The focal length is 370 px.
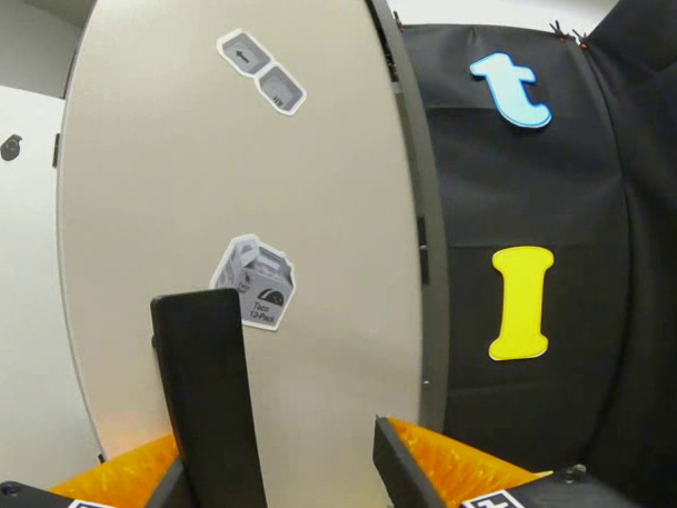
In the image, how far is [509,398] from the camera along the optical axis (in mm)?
795

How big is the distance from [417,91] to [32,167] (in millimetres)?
514

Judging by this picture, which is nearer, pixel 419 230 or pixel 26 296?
pixel 419 230

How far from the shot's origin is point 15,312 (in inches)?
12.44

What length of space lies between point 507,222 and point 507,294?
0.20 metres

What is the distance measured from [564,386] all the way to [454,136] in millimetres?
809

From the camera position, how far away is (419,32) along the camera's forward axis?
2.841ft

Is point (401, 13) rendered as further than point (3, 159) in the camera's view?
Yes

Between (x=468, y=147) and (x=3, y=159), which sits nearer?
(x=3, y=159)

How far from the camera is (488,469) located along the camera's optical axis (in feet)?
0.28

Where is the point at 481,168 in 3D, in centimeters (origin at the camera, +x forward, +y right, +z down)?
(82.3, 36.9, -24.4)

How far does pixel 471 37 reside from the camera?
2.734ft

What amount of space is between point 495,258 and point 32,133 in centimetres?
98.0

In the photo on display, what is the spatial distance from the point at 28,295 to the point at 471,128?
1011mm

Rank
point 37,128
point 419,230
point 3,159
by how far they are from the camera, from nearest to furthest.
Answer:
point 419,230
point 3,159
point 37,128

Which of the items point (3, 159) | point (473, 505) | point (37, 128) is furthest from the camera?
point (37, 128)

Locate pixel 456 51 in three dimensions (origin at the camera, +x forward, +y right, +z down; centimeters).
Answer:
(83.9, 37.2, -66.7)

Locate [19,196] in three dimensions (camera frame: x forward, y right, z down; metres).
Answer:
(0.335, -0.435, -0.101)

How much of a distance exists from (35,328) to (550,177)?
1122mm

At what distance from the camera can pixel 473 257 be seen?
2.716 feet

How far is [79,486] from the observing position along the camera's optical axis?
0.204 ft

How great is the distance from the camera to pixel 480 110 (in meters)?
0.82

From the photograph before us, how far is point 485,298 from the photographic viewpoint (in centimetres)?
81.9
